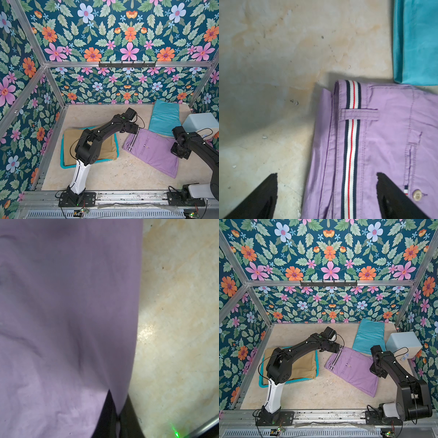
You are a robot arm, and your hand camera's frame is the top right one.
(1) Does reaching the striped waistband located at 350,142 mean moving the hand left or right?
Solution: right
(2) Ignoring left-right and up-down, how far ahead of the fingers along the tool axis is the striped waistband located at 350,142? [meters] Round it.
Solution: 0.05
